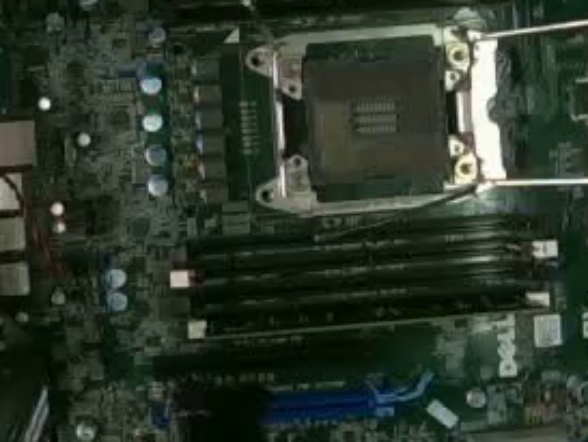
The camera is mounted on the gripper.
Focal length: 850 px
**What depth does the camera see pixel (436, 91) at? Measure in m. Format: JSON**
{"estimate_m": 0.358}

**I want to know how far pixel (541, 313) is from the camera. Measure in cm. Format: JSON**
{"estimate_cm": 37.7}

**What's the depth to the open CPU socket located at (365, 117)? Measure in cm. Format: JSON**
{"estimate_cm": 35.5}

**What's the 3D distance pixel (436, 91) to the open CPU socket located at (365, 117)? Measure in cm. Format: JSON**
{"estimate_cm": 3.1}

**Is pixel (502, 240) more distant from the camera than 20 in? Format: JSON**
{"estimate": false}

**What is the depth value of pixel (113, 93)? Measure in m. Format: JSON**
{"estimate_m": 0.338}

